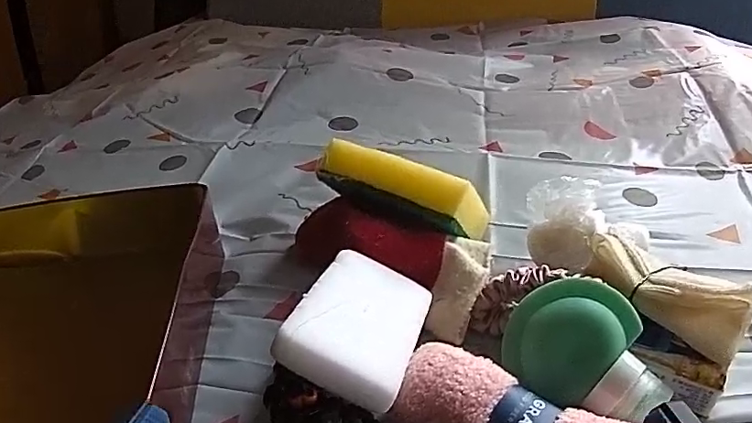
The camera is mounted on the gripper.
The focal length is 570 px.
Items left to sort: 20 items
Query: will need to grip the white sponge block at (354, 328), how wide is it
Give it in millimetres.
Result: roughly 56 millimeters
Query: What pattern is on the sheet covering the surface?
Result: Ovals, triangles and squiggly lines
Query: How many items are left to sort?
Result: There are 20 items left to sort.
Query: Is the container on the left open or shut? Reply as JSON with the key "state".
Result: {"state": "open"}
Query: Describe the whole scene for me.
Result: A pile of soft household items, including sponges and rolled or bundled cloths, sits on a patterned plastic cover. An open container is partly in view on the left. Light falls across the cover from behind, leaving parts of the scene in shadow.
